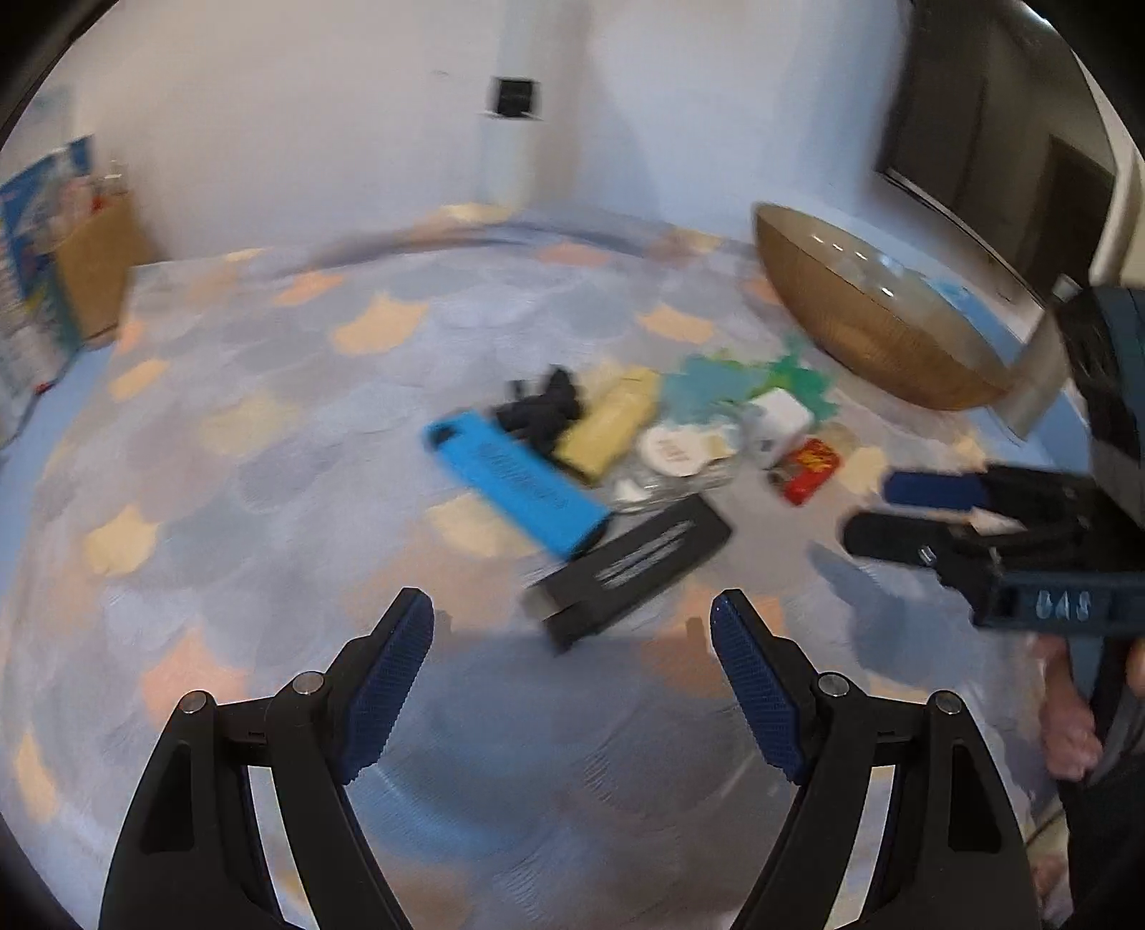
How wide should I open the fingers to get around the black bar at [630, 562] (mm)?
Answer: 24 millimetres
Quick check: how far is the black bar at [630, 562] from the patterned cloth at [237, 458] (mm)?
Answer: 176 millimetres
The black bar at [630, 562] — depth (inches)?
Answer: 5.7 inches
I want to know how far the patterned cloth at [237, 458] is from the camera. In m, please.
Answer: 0.159 metres
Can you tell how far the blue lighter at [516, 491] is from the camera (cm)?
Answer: 15.7 centimetres
